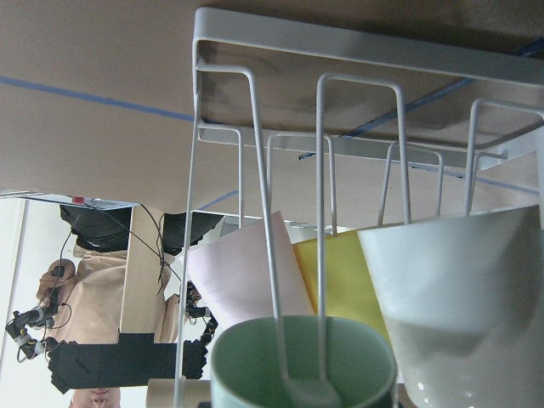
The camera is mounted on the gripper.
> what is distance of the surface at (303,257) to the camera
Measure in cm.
26.3 cm
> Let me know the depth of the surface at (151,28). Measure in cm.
18.0 cm
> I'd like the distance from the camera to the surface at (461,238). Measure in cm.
14.8 cm
